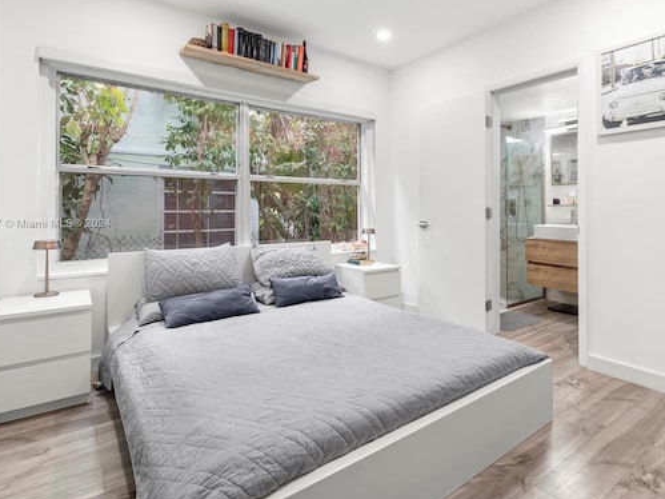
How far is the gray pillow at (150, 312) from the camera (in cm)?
239.8
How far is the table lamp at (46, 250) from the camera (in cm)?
241.8
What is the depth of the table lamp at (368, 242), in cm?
405.9
